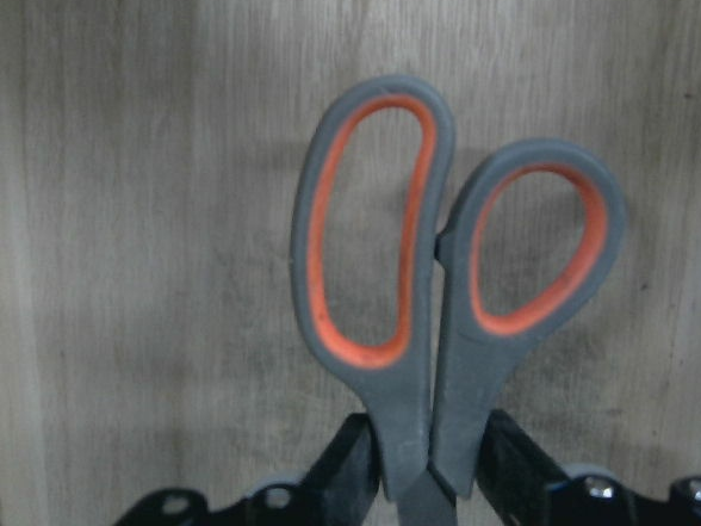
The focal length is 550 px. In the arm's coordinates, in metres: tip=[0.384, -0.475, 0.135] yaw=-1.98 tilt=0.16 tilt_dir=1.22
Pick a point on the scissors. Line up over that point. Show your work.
Scissors: at (427, 443)
Where the gripper would land: (425, 441)
Error right in the image ≈ 0.003 m
Error up in the image ≈ 0.015 m
Image right, in the arm's axes = (cos(yaw), sin(yaw)) = (cos(-1.98), sin(-1.98)) = (-0.398, -0.917)
Image up, in the arm's axes = (-sin(yaw), cos(yaw)) = (0.917, -0.398)
Move = error right × image right + error up × image up = 0.003 × (-0.398, -0.917) + 0.015 × (0.917, -0.398) = (0.013, -0.009) m
Target = tip + move = (0.384, -0.475) + (0.013, -0.009) = (0.397, -0.484) m
Distance to move = √(0.013² + (-0.009)²) = 0.016 m
Lined up to begin with (within 0.02 m)? 0.016 < 0.02, so yes
